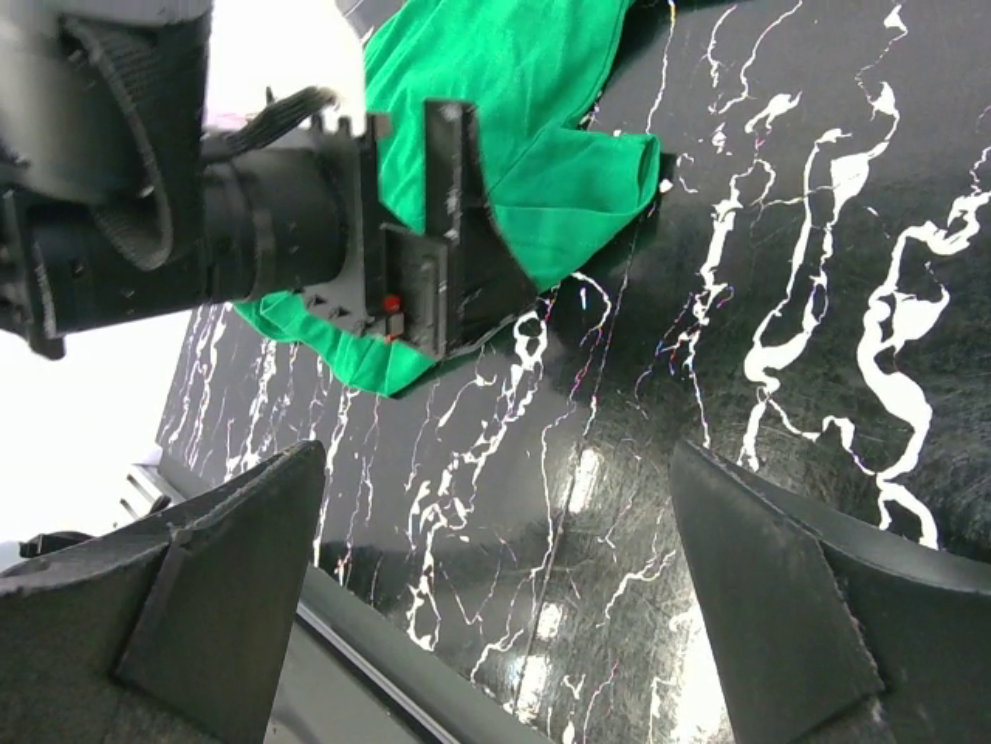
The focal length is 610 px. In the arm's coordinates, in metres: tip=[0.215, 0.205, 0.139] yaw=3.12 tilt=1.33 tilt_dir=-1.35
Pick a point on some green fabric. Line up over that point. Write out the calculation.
Green fabric: pixel (531, 61)
Spot straight below the gripper: (722, 510)
Error right in the picture ≈ -0.063 m
Error up in the picture ≈ 0.256 m
Picture right, in the arm's axes = (cos(yaw), sin(yaw)) = (cos(3.12), sin(3.12)) = (-1.000, 0.022)
Picture up, in the arm's axes = (-sin(yaw), cos(yaw)) = (-0.022, -1.000)
Move = error right · picture right + error up · picture up = -0.063 · (-1.000, 0.022) + 0.256 · (-0.022, -1.000) = (0.057, -0.257) m
Goal = tip + move = (0.215, 0.205) + (0.057, -0.257) = (0.272, -0.052) m
Length of the move = √(0.057² + (-0.257)²) = 0.263 m
Already lined up (within 0.02 m)? 0.263 ≥ 0.02, so no
